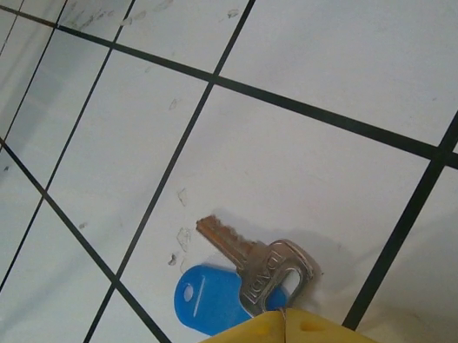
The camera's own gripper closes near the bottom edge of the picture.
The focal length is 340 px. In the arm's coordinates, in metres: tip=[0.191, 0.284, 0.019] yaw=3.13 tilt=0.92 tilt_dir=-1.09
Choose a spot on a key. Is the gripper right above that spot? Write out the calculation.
Key: pixel (248, 256)
Where the gripper would land: (302, 328)
Offset right in the image ≈ -0.017 m
Offset up in the image ≈ 0.023 m
Image right, in the arm's axes = (cos(yaw), sin(yaw)) = (cos(3.13), sin(3.13)) = (-1.000, 0.012)
Image up, in the arm's axes = (-sin(yaw), cos(yaw)) = (-0.012, -1.000)
Move = offset right · image right + offset up · image up = -0.017 · (-1.000, 0.012) + 0.023 · (-0.012, -1.000) = (0.017, -0.023) m
Target = tip + move = (0.191, 0.284) + (0.017, -0.023) = (0.208, 0.261) m
Length of the move = √(0.017² + (-0.023)²) = 0.029 m
Lined up (within 0.02 m)? 0.029 ≥ 0.02, so no
